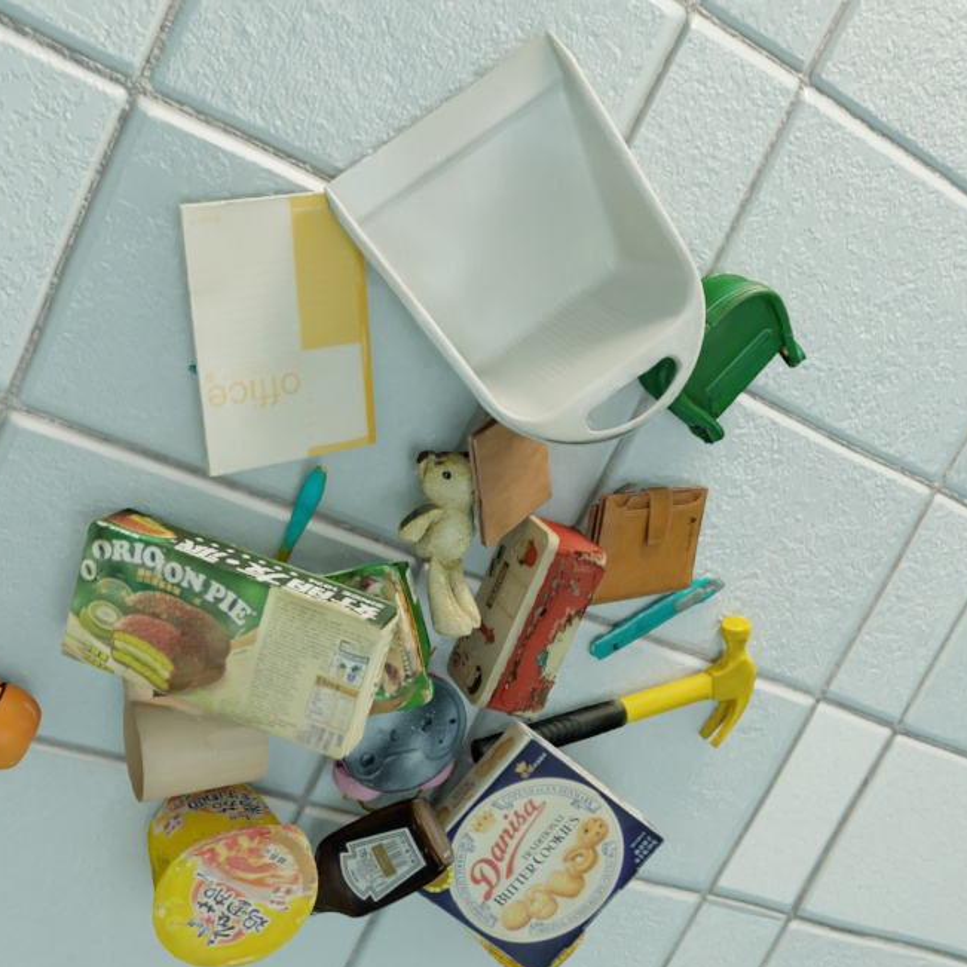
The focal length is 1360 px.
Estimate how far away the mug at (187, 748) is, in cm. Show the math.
Endpoints: (123, 741), (268, 741)
Actual size ≈ 11.9 cm
Apparent size = 268 - 123 = 145 px
Depth = focal length * actual size / apparent size = 1360 * 11.9 / 145 = 111.6 cm
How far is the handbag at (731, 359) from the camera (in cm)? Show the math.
Endpoints: (777, 293), (670, 411)
Actual size ≈ 13.9 cm
Apparent size = sqrt((777 - 670)^2 + (411 - 293)^2) = 159 px
Depth = focal length * actual size / apparent size = 1360 * 13.9 / 159 = 118.9 cm
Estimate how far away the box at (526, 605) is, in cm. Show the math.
Endpoints: (564, 525), (480, 708)
Actual size ≈ 17.7 cm
Apparent size = sqrt((564 - 480)^2 + (708 - 525)^2) = 201 px
Depth = focal length * actual size / apparent size = 1360 * 17.7 / 201 = 119.8 cm
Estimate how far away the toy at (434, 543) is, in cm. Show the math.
Endpoints: (433, 450), (441, 635)
Actual size ≈ 15.4 cm
Apparent size = sqrt((441 - 433)^2 + (635 - 450)^2) = 185 px
Depth = focal length * actual size / apparent size = 1360 * 15.4 / 185 = 113.2 cm
